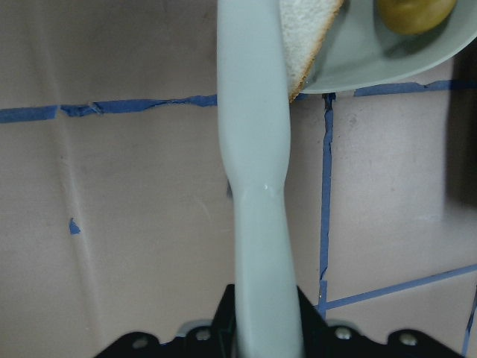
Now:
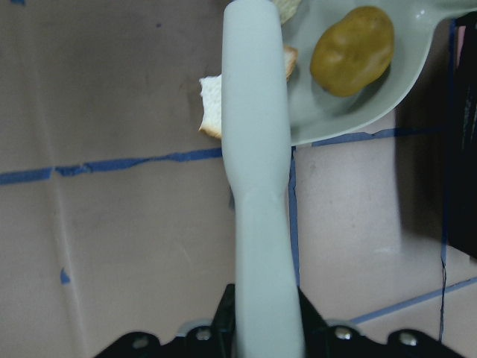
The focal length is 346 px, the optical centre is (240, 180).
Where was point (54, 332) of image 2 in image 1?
[64, 284]
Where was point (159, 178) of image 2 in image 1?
[177, 124]
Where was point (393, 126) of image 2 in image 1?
[449, 77]
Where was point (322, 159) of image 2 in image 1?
[364, 111]
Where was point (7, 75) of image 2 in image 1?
out of view
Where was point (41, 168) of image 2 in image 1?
[45, 105]
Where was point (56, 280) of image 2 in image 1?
[65, 229]
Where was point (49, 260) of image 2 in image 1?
[57, 209]
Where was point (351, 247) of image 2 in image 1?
[387, 213]
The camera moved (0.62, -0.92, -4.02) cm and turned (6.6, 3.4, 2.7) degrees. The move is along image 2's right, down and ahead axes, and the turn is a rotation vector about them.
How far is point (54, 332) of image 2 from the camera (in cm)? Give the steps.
In image 1: (64, 284)
Lens distortion: small
With the camera's turn undone = (64, 284) rotated by (-6.6, -3.4, -2.7) degrees = (35, 343)
Parallax in x = 35 - 54 = -19 px
Pixels from centre = 35 - 240 = -205 px
Depth = (focal length * move right - pixels from centre * move ahead) / parallax = (346 * 0.62 - (-205) * (-4.02)) / (-19) = (214.52 - 824.1) / (-19) = -609.58 / (-19) = 32.1 cm
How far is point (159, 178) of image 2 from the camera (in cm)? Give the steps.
In image 1: (177, 124)
Lens distortion: small
With the camera's turn undone = (177, 124) rotated by (-6.6, -3.4, -2.7) degrees = (155, 167)
Parallax in y = 167 - 178 = -11 px
Pixels from centre = 167 - 180 = -13 px
Depth = (focal length * move down - pixels from centre * move ahead) / parallax = (346 * (-0.92) - (-13) * (-4.02)) / (-11) = (-318.32 - 52.26) / (-11) = -370.58 / (-11) = 33.7 cm
